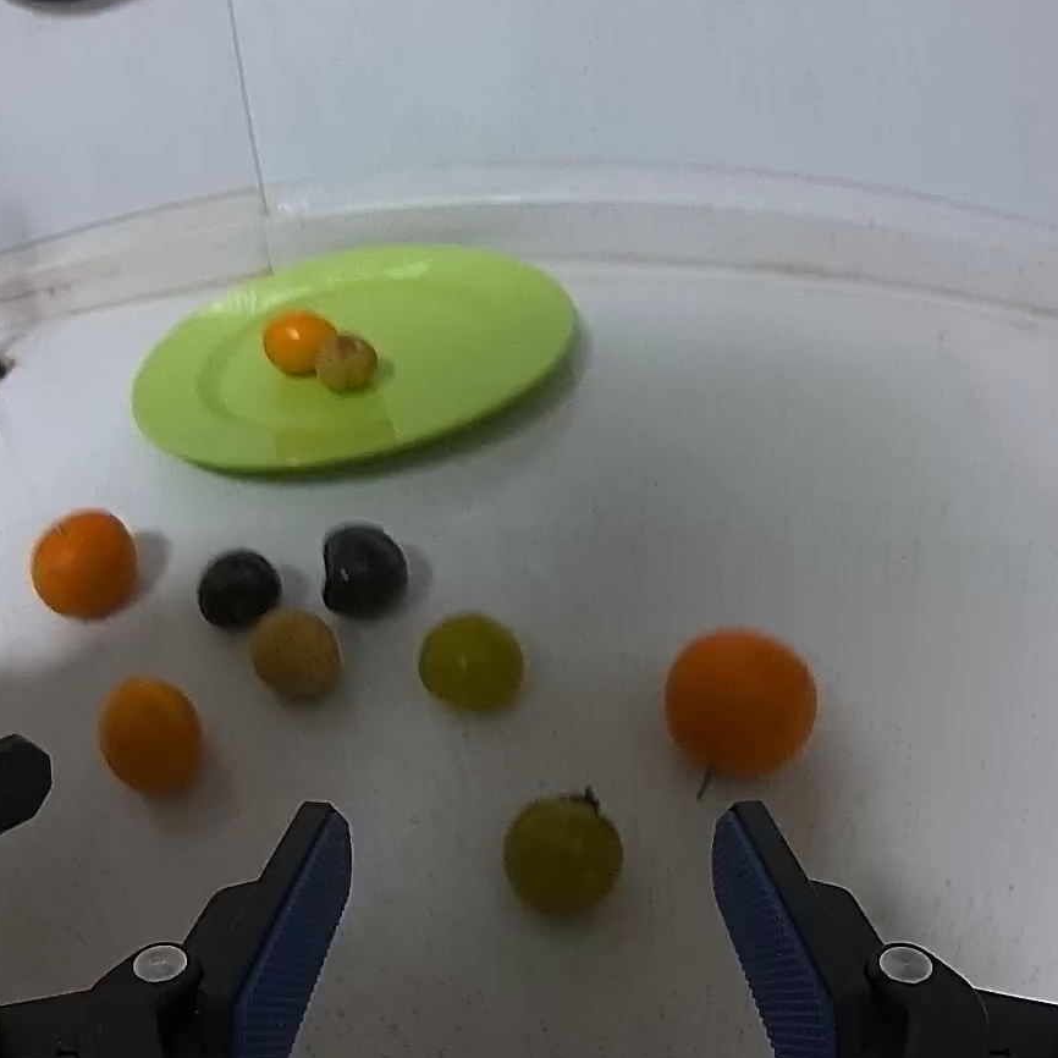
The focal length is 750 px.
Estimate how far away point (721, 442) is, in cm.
29.8
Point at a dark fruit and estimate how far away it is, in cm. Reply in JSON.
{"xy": [238, 591], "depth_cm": 22.4}
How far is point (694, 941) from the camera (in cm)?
16.6
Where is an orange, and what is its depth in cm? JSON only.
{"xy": [740, 701], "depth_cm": 17.4}
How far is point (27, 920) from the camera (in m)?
0.17
